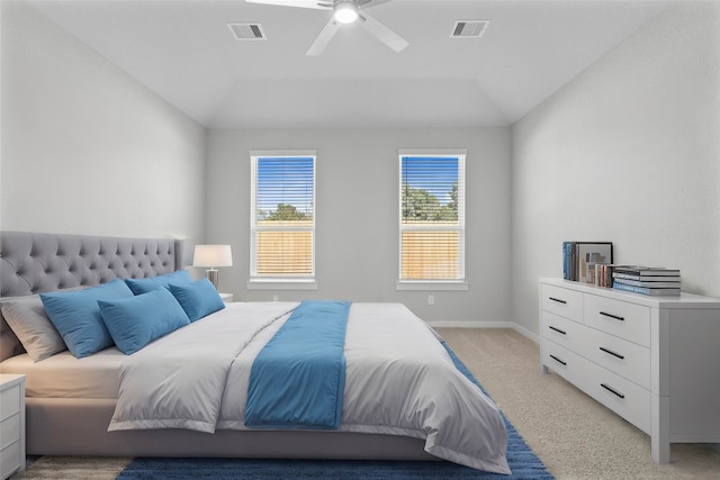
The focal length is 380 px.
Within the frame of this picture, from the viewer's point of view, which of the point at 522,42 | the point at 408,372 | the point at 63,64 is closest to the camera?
the point at 408,372

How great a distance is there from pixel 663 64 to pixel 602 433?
7.79 feet

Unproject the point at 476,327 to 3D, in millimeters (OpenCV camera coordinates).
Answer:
(1505, 1134, 4895)

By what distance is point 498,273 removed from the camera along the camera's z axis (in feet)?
16.1

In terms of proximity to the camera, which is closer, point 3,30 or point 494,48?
point 3,30

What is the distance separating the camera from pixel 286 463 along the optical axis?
190 cm

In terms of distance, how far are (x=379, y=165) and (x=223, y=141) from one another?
2.08 m

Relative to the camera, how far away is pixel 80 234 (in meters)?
2.78

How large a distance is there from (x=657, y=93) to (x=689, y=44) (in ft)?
1.02

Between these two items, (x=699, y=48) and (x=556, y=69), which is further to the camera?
(x=556, y=69)

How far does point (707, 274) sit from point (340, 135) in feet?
12.8

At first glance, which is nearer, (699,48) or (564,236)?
(699,48)

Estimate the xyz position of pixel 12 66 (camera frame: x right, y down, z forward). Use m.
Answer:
(-2.09, -1.04, 2.28)

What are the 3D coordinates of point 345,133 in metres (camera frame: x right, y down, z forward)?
(-0.18, -1.40, 4.96)

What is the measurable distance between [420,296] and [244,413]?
341 cm

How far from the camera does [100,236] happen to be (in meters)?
2.86

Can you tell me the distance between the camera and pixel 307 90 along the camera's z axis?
14.5 feet

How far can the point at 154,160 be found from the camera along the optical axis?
3.76 meters

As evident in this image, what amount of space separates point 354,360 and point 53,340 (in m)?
1.63

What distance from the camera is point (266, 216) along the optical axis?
5055 mm

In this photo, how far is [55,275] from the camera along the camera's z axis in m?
2.39

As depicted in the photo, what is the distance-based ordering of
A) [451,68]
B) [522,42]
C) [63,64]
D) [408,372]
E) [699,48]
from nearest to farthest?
[408,372]
[699,48]
[63,64]
[522,42]
[451,68]

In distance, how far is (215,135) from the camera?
498 centimetres
